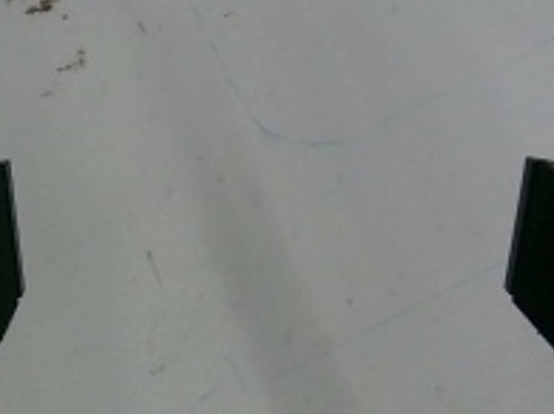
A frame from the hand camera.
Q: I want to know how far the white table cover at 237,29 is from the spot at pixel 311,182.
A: About 0.076 meters
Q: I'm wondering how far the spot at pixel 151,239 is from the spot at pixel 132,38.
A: About 0.091 meters
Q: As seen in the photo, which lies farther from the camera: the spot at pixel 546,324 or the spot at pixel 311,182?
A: The spot at pixel 311,182
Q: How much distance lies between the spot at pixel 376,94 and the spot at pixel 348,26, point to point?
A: About 0.034 meters
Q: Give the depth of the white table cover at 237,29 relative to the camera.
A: About 0.270 meters
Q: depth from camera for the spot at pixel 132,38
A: About 0.266 meters
